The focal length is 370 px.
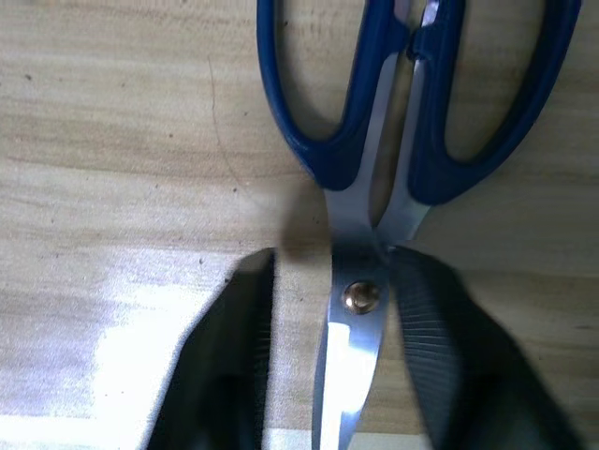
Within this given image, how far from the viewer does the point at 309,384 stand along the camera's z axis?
0.398 feet

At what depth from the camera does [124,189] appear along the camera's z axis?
0.373 feet

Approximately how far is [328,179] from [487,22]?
0.208 ft

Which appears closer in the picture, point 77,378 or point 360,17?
point 360,17

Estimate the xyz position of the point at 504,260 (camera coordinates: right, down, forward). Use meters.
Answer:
(0.065, 0.010, 0.115)

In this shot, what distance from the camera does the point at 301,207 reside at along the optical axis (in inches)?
4.45

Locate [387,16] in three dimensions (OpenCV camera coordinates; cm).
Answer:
(2.4, -5.8, 10.0)

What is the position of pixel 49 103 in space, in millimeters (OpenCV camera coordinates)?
(-75, -37, 110)

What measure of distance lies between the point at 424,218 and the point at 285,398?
2.92 inches

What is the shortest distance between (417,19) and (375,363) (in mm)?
103

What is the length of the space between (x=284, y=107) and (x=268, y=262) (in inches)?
1.73

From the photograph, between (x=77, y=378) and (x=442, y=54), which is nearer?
(x=442, y=54)

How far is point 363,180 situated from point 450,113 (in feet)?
0.11

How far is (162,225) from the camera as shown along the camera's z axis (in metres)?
0.12

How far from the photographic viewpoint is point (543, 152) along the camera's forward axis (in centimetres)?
10.9

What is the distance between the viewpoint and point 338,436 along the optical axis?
0.11 metres

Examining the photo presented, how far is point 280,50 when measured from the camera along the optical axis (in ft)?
0.34

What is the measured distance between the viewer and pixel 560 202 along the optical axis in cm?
11.2

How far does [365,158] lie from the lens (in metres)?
0.11

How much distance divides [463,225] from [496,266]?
0.058ft
